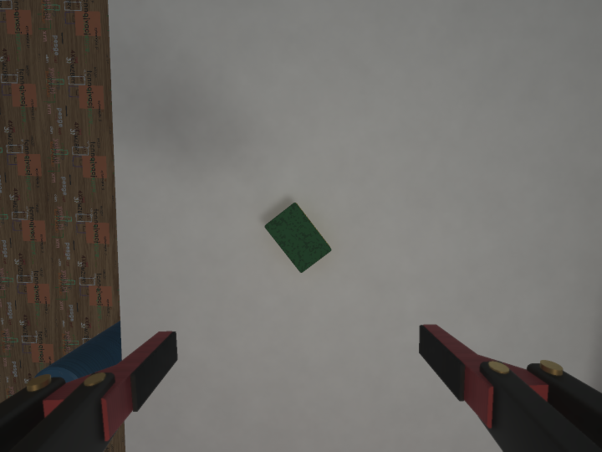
What's the distance from my viewpoint to the sponge at [298, 237] (millimeters)? Answer in a sentence. -> The distance from the camera to the sponge at [298, 237] comes out to 354 mm.
The spot at [237, 0] and the sponge at [298, 237]: distance (millimeters)? Answer in a sentence. -> A string stretched from the spot at [237, 0] to the sponge at [298, 237] would measure 356 mm.
Is the spot at [475, 125] nearer the camera than the spot at [28, 202], or is it the reverse? Answer in a sentence. -> Of the spot at [475, 125] and the spot at [28, 202], the lower depth value goes to the spot at [475, 125].
Not the pixel distance, the real one: how far is the spot at [475, 125] from the spot at [376, 66] (millimeters)? Answer in a sentence. -> Between the spot at [475, 125] and the spot at [376, 66], the distance is 172 mm.
What is the distance between the camera and the spot at [376, 66] (millimeters)? Answer in a sentence. -> Looking through the camera, the spot at [376, 66] is about 358 mm away.
I want to know how far the spot at [148, 254] is from the spot at [28, 202]. Use millimeters. Answer in a sentence. -> The distance of the spot at [148, 254] from the spot at [28, 202] is about 1527 mm.
How distant is the spot at [401, 79] from the spot at [469, 299] (millimeters)? Answer in a sentence. -> Measured in 3D, the distance from the spot at [469, 299] to the spot at [401, 79] is 357 mm.
